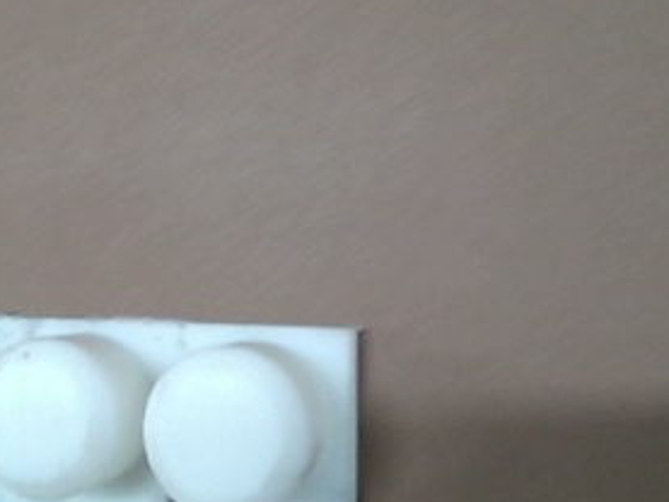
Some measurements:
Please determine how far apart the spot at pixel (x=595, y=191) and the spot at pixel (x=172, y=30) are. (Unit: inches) 3.1 in
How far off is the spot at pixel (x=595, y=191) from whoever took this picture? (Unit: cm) 15.3 cm
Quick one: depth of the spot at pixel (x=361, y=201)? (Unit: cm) 16.1 cm
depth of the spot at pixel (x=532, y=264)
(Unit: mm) 154 mm
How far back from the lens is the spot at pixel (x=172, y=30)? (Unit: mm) 171 mm
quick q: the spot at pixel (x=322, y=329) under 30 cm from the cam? Yes
